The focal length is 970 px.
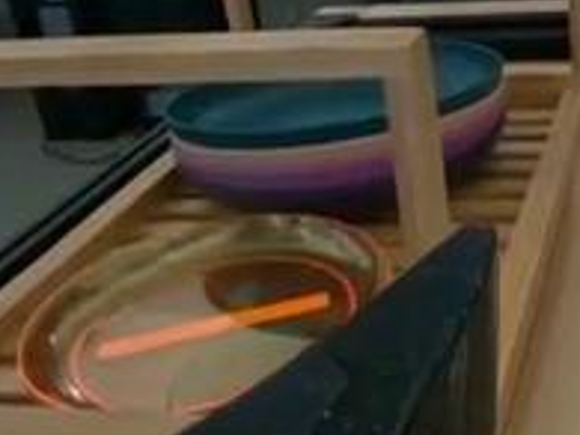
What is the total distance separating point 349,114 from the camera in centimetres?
51.5

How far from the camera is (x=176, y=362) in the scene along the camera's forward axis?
0.449 metres

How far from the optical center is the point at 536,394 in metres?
0.385

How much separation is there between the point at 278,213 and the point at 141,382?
128mm

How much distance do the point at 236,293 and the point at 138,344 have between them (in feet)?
0.161

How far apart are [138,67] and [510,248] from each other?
0.752 ft

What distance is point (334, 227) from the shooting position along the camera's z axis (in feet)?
1.617

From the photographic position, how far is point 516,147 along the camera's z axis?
59.8cm

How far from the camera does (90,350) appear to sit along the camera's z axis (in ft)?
1.553

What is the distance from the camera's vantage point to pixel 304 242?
49.7cm

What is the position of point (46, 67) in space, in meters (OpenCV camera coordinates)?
(-0.068, -0.044, 0.302)

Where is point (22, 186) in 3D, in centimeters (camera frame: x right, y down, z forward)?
(-77.6, -10.7, 321.5)

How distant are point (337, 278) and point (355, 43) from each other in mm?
221

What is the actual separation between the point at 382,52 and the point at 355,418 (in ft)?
0.669

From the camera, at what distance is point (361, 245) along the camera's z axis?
0.477 meters

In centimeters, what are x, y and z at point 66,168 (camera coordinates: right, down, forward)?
(-66.7, -16.4, 328.1)

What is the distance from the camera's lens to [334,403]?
69 mm
